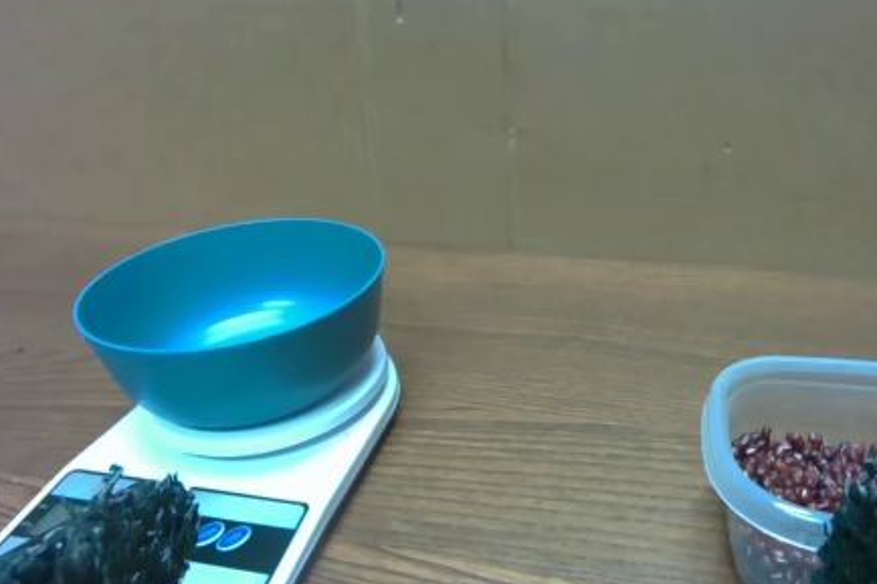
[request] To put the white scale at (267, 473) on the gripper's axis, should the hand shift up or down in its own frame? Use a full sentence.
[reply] In the end effector's frame, pointing straight at the white scale at (267, 473) requires the gripper to move down.
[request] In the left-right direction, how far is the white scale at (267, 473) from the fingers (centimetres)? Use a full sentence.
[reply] In the left-right direction, the white scale at (267, 473) is displaced from the claw by 13.0 cm to the left.
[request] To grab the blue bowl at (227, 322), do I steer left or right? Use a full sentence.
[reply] To center on the blue bowl at (227, 322), the arm must translate left.
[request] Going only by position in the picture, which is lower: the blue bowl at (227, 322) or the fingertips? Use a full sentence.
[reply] In the picture, the fingertips appear lower than the blue bowl at (227, 322).
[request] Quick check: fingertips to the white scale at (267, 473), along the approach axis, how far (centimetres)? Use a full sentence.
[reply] Depth-wise, along the approach, the white scale at (267, 473) lies in front of the fingers by 19.3 cm.
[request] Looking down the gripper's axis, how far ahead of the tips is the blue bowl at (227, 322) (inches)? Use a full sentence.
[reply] Moving straight along its axis, the tool tip reaches the level of the blue bowl at (227, 322) after 12.4 in.
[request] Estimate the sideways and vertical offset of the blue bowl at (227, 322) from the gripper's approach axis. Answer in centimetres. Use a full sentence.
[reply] The alignment correction needed for the blue bowl at (227, 322) in the gripper's own frame is 19.6 cm to the left and 14.0 cm down.
